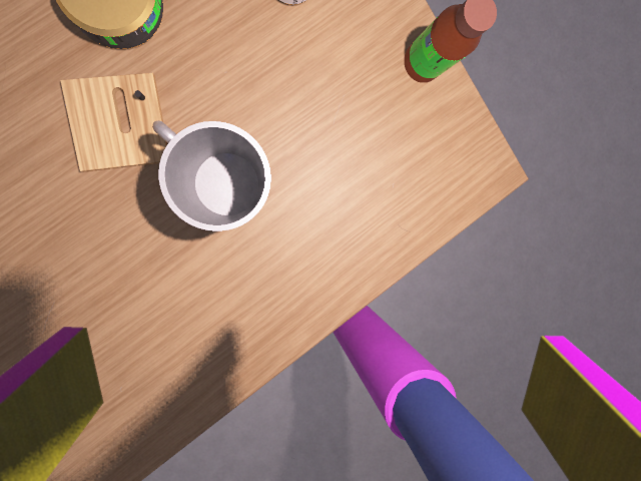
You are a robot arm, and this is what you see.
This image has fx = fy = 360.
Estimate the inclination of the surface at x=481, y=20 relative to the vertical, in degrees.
approximately 90 degrees
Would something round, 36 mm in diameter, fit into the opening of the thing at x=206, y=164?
yes
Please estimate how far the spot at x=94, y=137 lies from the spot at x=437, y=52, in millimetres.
approximately 337 mm
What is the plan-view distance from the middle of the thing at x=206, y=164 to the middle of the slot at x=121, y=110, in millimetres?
approximately 120 mm
